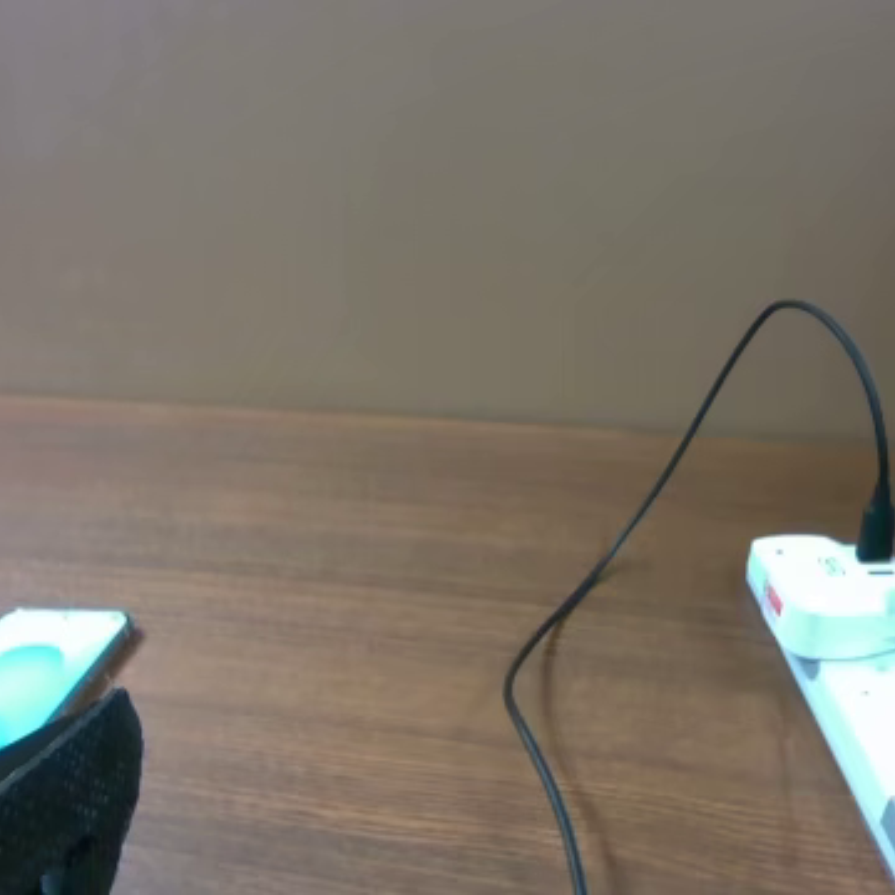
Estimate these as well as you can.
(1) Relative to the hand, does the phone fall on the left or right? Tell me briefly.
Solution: With respect to the fingers, the phone is located on the left.
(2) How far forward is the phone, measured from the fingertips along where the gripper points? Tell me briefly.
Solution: Depth-wise, along the approach, the phone lies in front of the fingers by 21.6cm.
